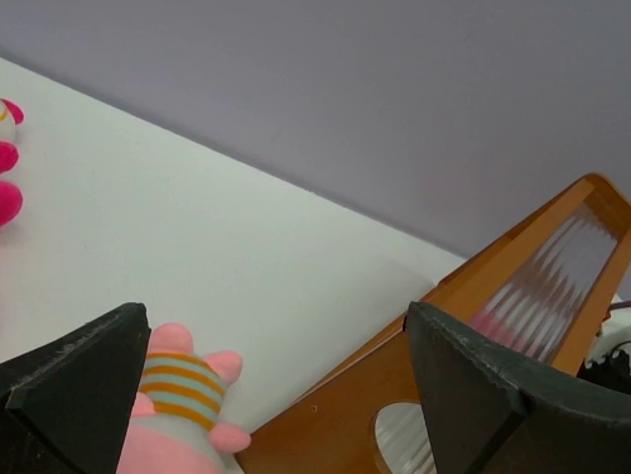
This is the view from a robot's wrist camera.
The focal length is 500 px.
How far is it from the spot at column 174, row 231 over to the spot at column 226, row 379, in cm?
Approximately 21.7 centimeters

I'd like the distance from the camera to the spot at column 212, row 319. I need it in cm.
Approximately 57.0 centimeters

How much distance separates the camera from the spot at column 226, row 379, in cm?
Approximately 48.2 centimeters

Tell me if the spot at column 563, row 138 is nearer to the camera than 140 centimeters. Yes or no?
Yes

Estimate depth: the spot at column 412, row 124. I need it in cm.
Approximately 73.0 centimeters

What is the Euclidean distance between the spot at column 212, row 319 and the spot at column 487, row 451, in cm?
Approximately 50.6 centimeters

